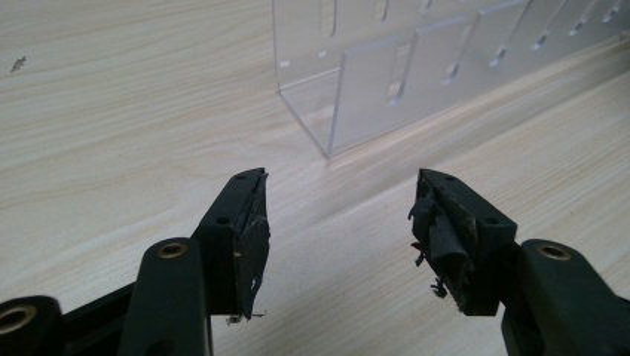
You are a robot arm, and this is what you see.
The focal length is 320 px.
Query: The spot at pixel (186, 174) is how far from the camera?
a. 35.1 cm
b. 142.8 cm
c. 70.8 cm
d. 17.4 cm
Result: d
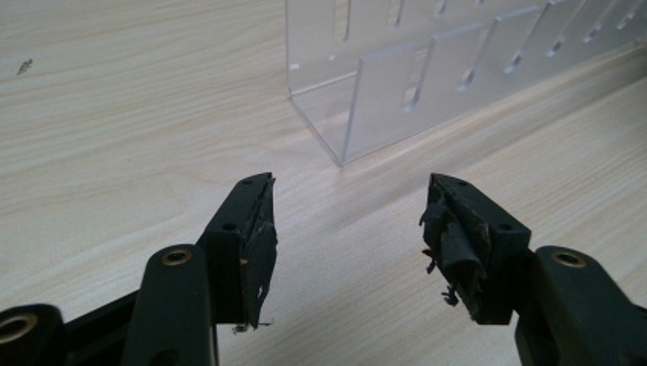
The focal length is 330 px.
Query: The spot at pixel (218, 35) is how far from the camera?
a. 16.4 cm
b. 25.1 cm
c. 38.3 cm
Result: b
